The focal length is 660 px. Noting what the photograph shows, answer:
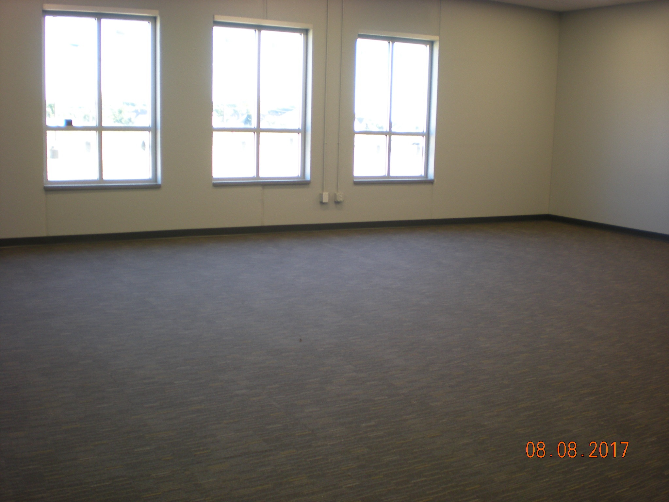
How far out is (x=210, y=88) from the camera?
793 centimetres

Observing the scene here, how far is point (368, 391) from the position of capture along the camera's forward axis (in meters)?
3.48

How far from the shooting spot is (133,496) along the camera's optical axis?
8.02 feet

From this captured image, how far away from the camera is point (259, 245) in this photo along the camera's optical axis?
7.59 m

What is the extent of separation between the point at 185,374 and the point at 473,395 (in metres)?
1.57

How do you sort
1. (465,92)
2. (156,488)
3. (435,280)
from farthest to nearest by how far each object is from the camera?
1. (465,92)
2. (435,280)
3. (156,488)

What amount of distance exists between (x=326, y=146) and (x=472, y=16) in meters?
2.95

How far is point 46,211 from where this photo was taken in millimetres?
7289

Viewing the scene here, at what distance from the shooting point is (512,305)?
5.29 metres

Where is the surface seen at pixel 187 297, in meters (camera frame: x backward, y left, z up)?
(-5.25, 1.17, -0.37)

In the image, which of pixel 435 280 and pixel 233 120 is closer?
pixel 435 280

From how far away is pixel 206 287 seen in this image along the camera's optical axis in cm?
562

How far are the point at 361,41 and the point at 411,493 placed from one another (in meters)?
7.35

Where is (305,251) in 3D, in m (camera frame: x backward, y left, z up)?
(-7.34, 0.32, 0.00)

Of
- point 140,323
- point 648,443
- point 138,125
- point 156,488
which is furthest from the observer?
point 138,125

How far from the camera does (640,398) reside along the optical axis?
11.4ft

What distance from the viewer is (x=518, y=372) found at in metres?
3.81

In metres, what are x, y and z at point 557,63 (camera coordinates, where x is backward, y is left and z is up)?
(-10.40, -3.52, 2.96)

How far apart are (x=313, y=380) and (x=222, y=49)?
18.4ft

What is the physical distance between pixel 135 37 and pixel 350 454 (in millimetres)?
6262

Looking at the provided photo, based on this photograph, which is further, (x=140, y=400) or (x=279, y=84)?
(x=279, y=84)

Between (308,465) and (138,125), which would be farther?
(138,125)

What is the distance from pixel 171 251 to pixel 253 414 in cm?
425
